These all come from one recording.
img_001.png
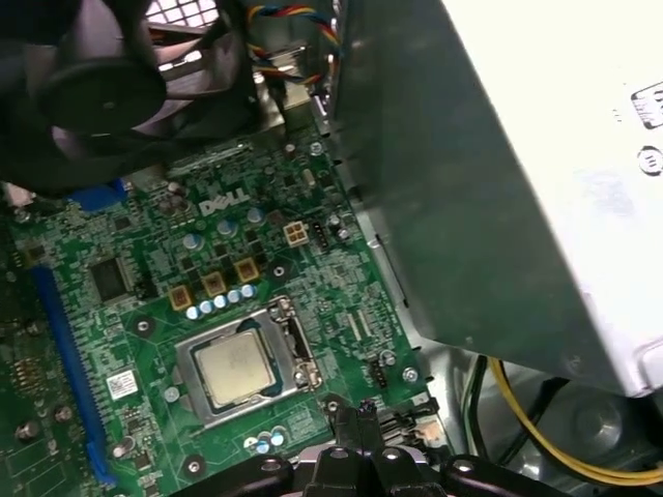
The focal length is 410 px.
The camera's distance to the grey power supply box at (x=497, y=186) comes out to 10 centimeters.
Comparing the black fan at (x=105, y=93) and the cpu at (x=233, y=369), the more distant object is the cpu.
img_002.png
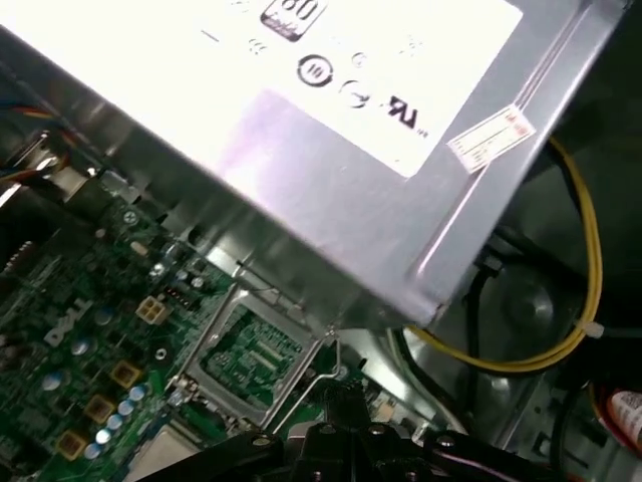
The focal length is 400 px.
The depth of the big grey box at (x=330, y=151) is 7 centimeters.
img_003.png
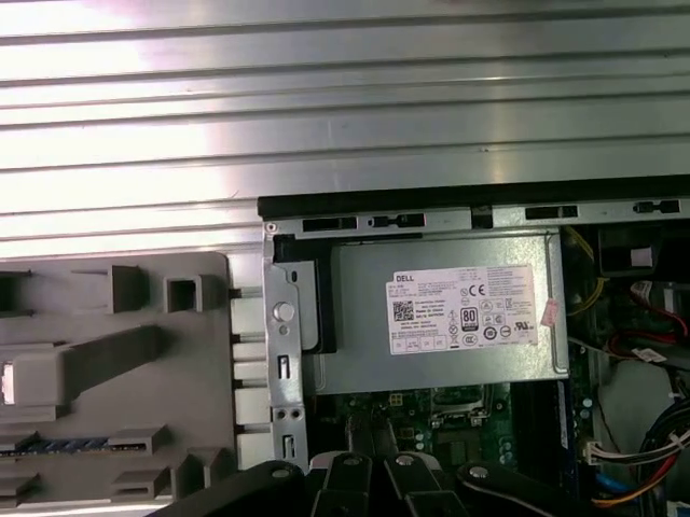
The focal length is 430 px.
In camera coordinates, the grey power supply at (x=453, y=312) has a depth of 22 centimeters.
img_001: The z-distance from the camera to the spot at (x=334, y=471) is 10 centimeters.
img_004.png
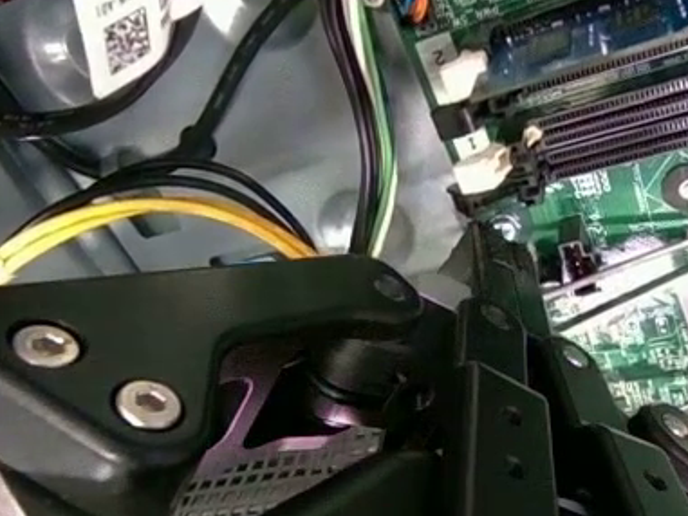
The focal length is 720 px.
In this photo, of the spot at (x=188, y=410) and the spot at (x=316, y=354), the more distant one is the spot at (x=316, y=354).
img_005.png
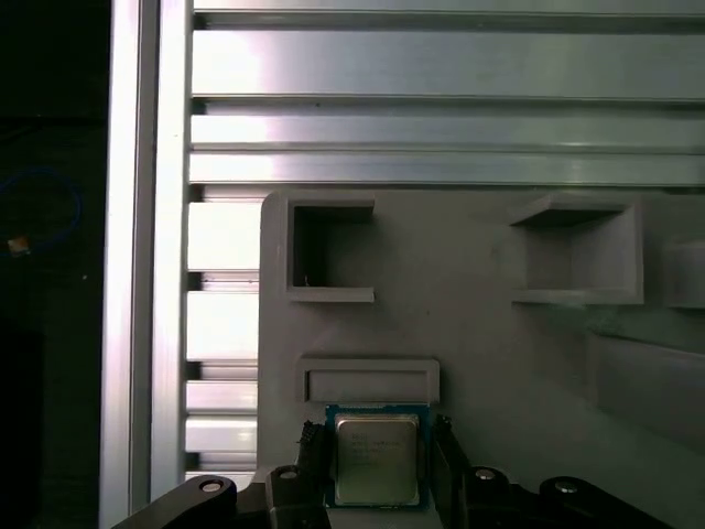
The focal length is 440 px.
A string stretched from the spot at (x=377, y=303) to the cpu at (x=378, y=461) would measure 7 centimeters.
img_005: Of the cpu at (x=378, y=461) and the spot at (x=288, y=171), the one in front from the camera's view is the cpu at (x=378, y=461).
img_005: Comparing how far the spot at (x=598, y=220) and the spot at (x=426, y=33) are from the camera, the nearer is the spot at (x=598, y=220).
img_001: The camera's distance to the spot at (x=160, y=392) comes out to 21 centimeters.
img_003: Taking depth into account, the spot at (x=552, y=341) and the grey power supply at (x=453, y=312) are 5 centimeters apart.
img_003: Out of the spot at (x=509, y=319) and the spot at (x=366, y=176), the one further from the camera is the spot at (x=366, y=176).
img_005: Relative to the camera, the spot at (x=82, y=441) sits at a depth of 104 centimeters.
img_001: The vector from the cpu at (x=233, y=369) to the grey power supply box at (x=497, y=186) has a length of 16 centimeters.
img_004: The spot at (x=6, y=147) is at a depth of 20 centimeters.
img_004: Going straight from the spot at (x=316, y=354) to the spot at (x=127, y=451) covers 5 centimeters.
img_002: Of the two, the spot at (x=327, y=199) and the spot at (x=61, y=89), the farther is the spot at (x=61, y=89).
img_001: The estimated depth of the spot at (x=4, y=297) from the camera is 18 centimeters.
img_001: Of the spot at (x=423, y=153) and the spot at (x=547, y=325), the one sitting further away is the spot at (x=423, y=153).
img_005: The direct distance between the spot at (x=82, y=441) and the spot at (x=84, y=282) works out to 38 centimeters.
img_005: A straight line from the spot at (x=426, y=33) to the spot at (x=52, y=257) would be 116 centimeters long.
